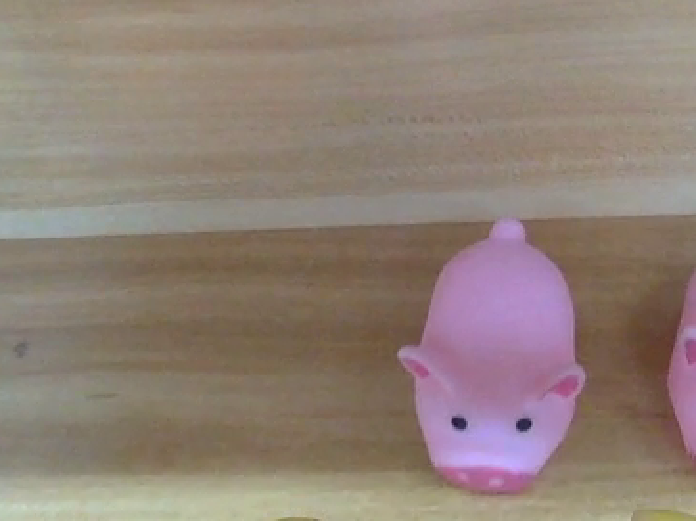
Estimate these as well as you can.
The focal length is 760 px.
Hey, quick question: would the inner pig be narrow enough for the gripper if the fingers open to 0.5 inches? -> No.
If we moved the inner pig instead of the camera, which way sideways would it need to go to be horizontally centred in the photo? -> Left.
